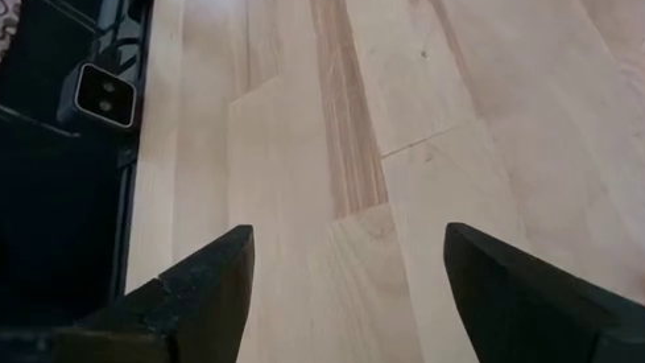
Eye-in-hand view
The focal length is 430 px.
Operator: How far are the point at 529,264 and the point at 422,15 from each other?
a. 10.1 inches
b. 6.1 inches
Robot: b
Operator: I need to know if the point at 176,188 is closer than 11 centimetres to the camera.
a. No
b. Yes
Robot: a
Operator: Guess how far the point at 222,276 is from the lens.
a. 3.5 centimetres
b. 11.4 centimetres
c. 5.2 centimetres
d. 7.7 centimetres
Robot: d
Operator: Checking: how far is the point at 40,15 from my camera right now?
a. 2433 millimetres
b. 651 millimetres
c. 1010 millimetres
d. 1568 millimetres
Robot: a
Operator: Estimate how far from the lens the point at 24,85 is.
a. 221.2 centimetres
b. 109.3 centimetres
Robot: a
